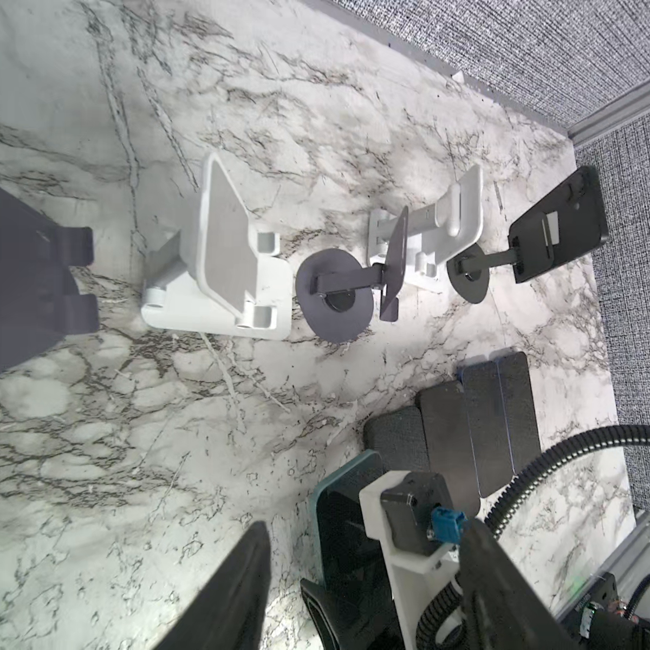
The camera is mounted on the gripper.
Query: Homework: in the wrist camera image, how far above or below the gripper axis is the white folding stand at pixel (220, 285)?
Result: 2.6 cm up.
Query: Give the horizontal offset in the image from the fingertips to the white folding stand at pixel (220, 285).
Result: 7.0 cm left.
